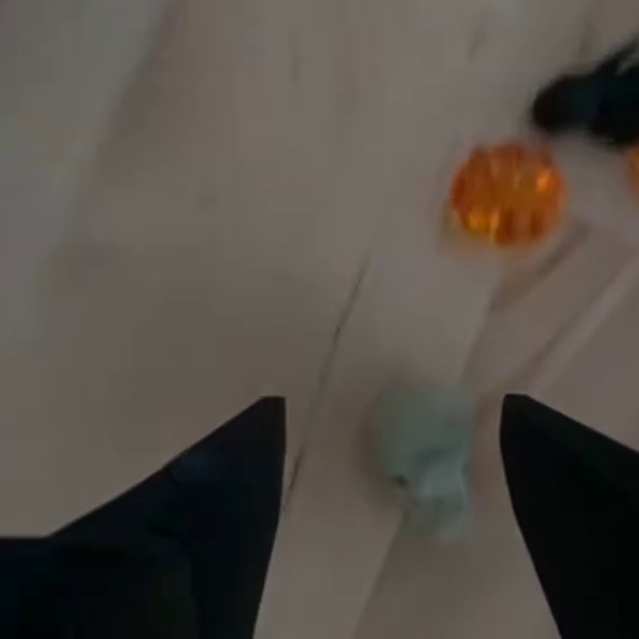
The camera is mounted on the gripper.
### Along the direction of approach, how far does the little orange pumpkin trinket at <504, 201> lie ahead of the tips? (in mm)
28 mm

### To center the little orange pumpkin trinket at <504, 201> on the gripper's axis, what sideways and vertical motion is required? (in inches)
right: 1.0 in, up: 1.4 in

